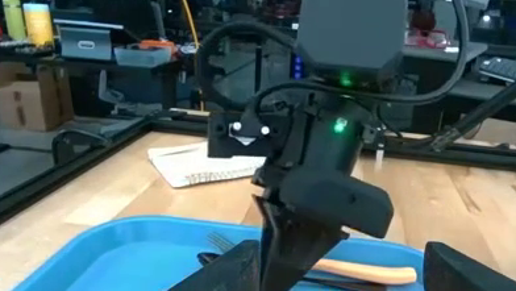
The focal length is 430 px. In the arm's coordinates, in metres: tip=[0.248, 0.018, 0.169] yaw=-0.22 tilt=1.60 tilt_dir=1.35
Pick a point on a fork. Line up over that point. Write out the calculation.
Fork: at (366, 270)
Going straight down, the gripper lands: below the image
Gap right in the image: about 0.065 m
Gap up in the image: about 0.263 m
Image right, in the arm's axes = (cos(yaw), sin(yaw)) = (cos(-0.22), sin(-0.22)) = (0.976, -0.218)
Image up, in the arm's axes = (-sin(yaw), cos(yaw)) = (0.218, 0.976)
Move = gap right * image right + gap up * image up = 0.065 * (0.976, -0.218) + 0.263 * (0.218, 0.976) = (0.121, 0.243) m
New position = tip + move = (0.248, 0.018) + (0.121, 0.243) = (0.369, 0.261) m
Length of the move = sqrt(0.121^2 + 0.243^2) = 0.271 m
Lined up to begin with (within 0.02 m)? 0.271 >= 0.02, so no
